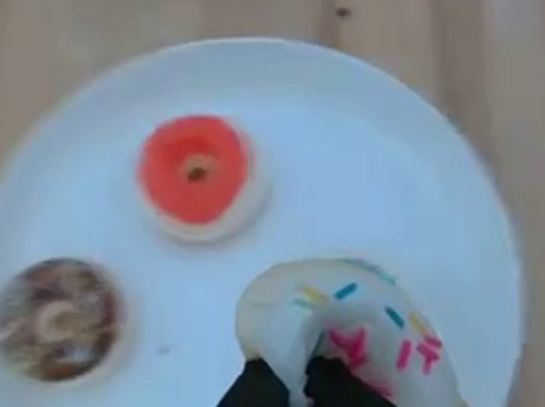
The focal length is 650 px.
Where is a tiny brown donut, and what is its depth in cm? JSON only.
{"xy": [56, 322], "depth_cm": 23.7}
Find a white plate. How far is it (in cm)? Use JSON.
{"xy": [382, 196], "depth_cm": 25.6}
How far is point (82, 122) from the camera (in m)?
0.258
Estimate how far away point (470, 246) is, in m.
0.238
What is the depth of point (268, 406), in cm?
8.4
